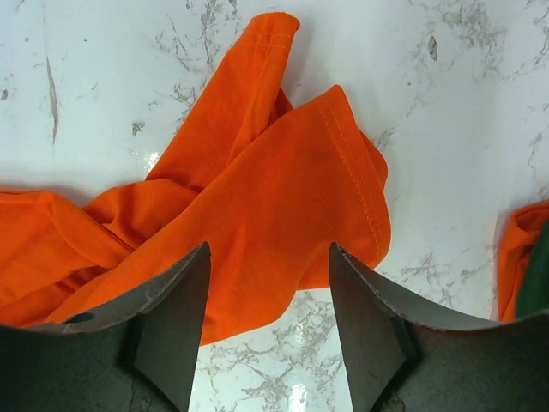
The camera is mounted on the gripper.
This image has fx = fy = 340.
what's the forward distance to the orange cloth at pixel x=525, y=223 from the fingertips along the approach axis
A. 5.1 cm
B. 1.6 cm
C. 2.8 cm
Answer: A.
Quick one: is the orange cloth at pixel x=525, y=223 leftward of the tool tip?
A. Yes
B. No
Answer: B.
